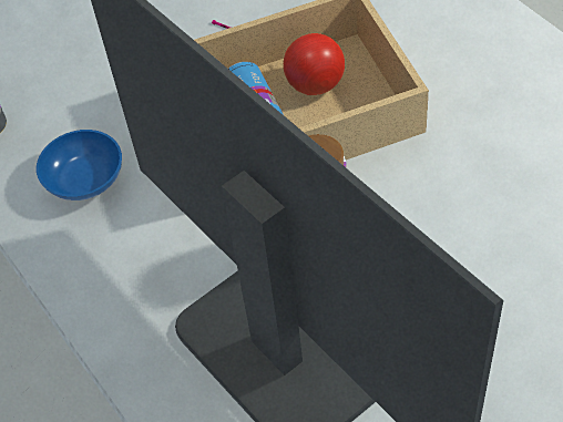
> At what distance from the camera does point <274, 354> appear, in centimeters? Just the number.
105.8
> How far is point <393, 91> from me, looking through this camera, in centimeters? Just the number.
130.7
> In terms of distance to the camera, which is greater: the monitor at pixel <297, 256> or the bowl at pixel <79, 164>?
bowl
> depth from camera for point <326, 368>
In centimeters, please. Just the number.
107.3
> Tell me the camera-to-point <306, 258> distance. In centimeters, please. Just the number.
89.8
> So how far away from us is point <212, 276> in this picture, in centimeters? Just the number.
116.5
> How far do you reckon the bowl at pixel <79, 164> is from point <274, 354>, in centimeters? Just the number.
38.5
